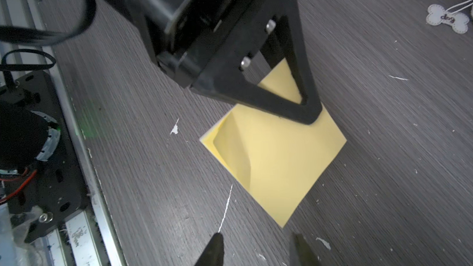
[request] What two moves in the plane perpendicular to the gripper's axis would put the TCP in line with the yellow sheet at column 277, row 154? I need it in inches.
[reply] Go 0.4 inches to the right and 0.9 inches up.
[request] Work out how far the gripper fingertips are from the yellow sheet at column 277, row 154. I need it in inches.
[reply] It's 1.8 inches.
